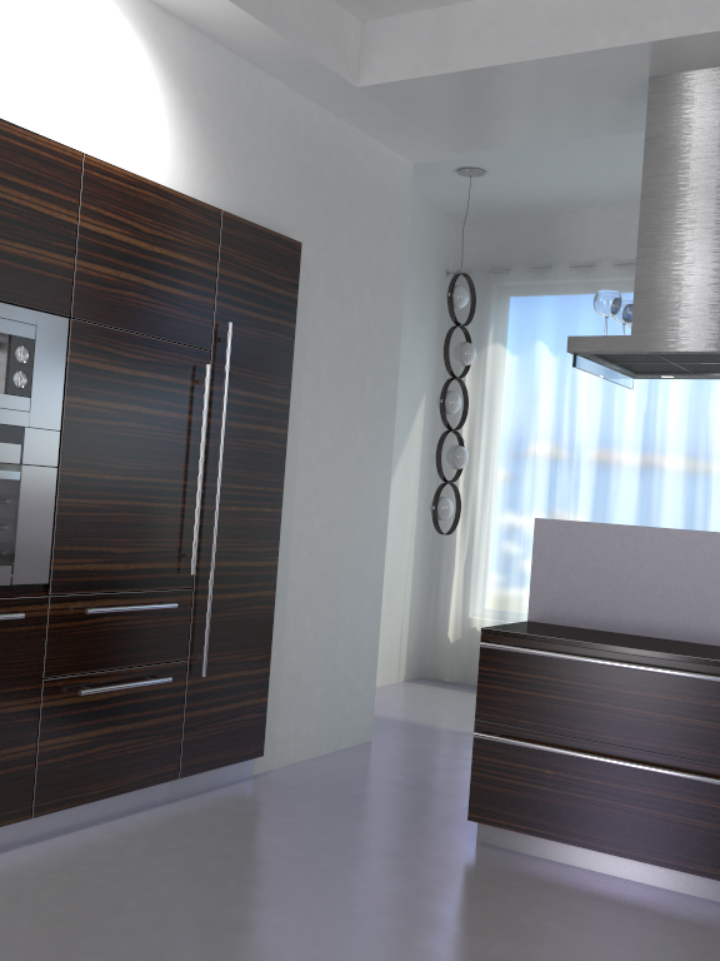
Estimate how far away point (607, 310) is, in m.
4.85
